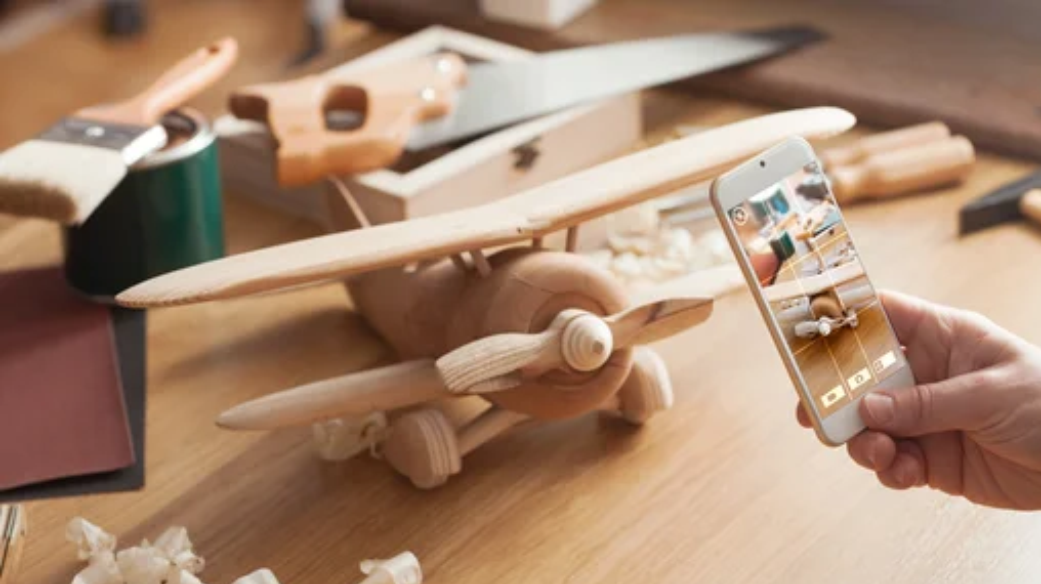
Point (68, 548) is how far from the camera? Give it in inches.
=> 49.2 in.
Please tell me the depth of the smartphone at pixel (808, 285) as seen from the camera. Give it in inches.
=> 47.6 in.
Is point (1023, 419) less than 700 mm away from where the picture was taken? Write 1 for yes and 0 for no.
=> 0
